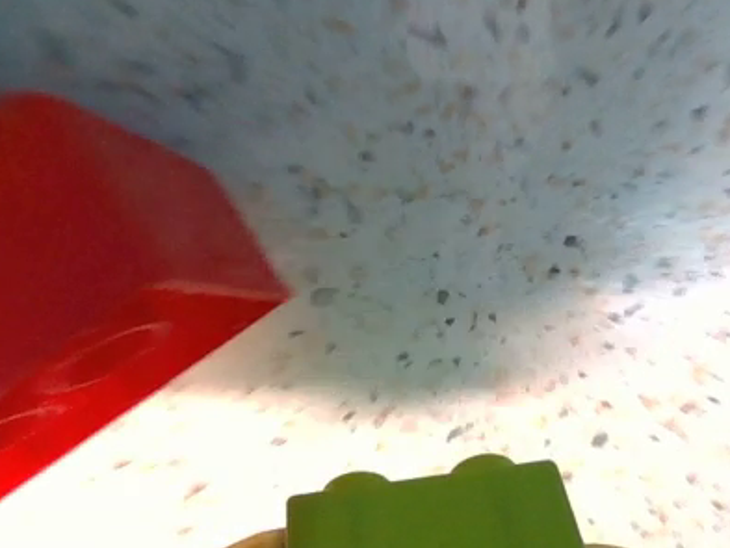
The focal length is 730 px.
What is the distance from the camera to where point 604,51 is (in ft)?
0.307

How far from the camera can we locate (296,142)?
93 millimetres

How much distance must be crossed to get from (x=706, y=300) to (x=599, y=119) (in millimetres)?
41

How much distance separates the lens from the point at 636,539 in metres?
0.147

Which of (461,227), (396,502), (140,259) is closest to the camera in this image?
(140,259)

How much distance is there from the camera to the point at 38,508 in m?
0.115

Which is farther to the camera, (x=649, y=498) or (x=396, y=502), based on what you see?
(x=649, y=498)

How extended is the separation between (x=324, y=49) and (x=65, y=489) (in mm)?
77

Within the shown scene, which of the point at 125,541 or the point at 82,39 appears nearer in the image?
the point at 82,39

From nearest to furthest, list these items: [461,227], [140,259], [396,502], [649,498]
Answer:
[140,259], [396,502], [461,227], [649,498]

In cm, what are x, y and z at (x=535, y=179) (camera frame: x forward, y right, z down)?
(10.1, 2.4, -1.3)

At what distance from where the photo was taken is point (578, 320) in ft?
0.377

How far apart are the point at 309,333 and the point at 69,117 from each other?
0.050 m

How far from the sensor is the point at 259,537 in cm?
8.8

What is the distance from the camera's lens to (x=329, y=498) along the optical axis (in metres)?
0.084

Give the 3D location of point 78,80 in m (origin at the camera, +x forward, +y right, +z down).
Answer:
(0.086, -0.032, -0.022)

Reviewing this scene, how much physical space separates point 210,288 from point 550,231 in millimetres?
56

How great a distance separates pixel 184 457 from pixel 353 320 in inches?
1.39

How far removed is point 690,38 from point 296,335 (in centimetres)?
6.8

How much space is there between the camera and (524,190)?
10.2 cm

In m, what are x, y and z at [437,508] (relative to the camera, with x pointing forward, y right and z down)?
(0.081, 0.008, 0.027)

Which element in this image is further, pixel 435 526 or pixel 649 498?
pixel 649 498

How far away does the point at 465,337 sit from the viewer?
0.113 meters
